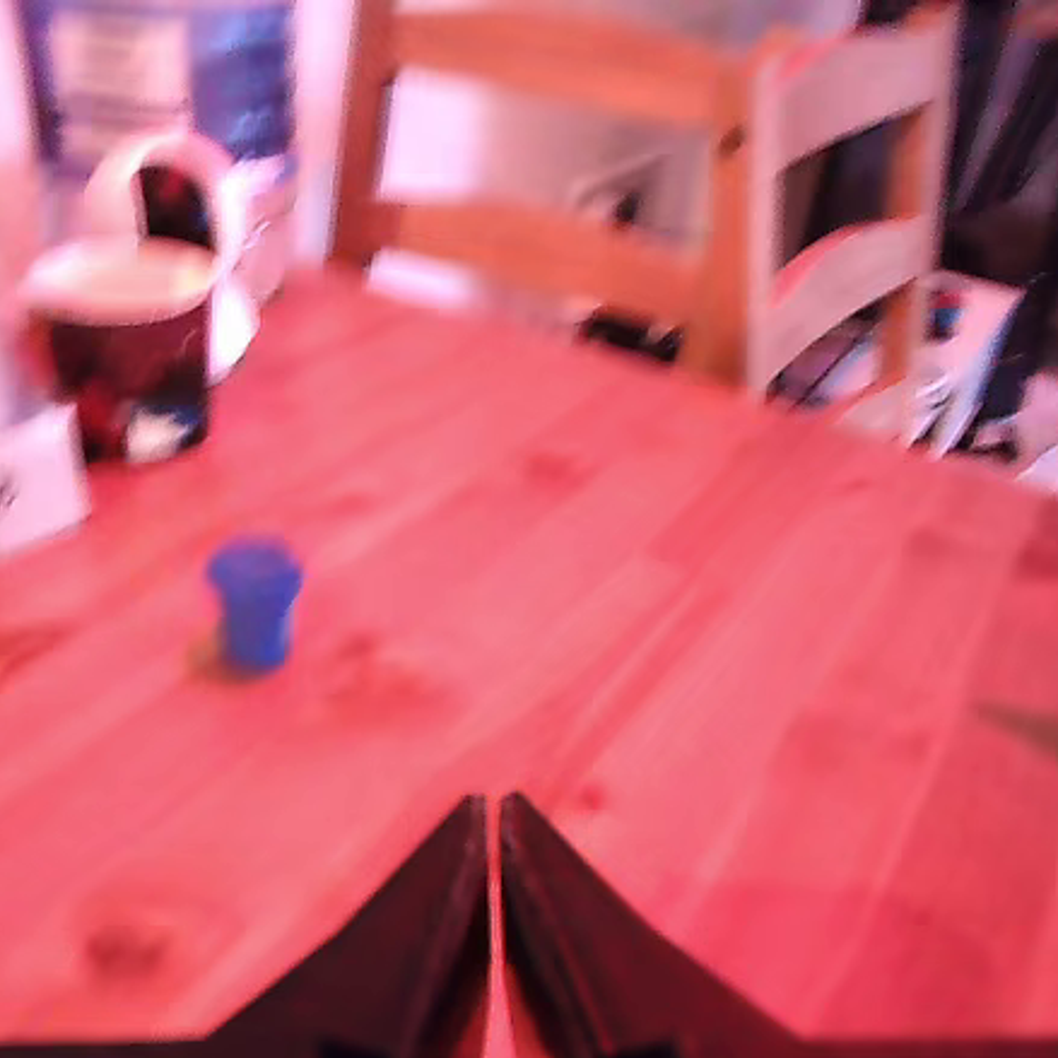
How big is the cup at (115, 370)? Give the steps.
True size: about 10.9 cm
Endpoints: (109, 457), (125, 238)
Apparent size = sqrt((125 - 109)^2 + (457 - 238)^2) = 220 px
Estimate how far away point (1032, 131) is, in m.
2.65
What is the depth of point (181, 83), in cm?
57.9
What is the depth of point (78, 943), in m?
0.29
